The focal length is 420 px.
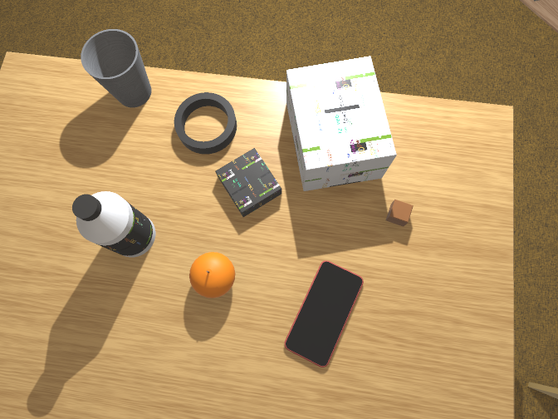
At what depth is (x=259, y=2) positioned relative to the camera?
5.269 feet

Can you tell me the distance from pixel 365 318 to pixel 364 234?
126 mm

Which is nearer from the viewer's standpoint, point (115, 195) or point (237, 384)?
point (115, 195)

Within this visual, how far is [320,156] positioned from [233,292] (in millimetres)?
237

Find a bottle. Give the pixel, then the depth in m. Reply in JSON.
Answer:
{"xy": [114, 224], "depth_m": 0.529}

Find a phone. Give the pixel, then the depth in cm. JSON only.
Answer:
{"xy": [324, 313], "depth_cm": 61.5}

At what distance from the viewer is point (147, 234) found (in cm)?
62.0

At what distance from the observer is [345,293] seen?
62.2 cm

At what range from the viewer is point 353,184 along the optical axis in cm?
67.4

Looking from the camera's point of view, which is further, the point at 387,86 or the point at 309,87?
the point at 387,86

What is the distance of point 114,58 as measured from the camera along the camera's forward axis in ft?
2.23

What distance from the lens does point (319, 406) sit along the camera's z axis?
23.22 inches

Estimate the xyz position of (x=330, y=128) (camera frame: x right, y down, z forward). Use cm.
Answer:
(7.3, -11.3, 59.6)

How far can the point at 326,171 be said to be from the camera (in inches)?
23.63

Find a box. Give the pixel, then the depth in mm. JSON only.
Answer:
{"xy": [339, 123], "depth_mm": 598}

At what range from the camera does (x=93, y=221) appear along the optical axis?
0.51m

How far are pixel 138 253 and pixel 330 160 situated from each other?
0.32 m

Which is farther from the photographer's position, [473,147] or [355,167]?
[473,147]

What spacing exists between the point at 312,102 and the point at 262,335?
343 millimetres

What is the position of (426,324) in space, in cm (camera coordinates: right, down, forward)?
(21.2, 16.6, 61.7)
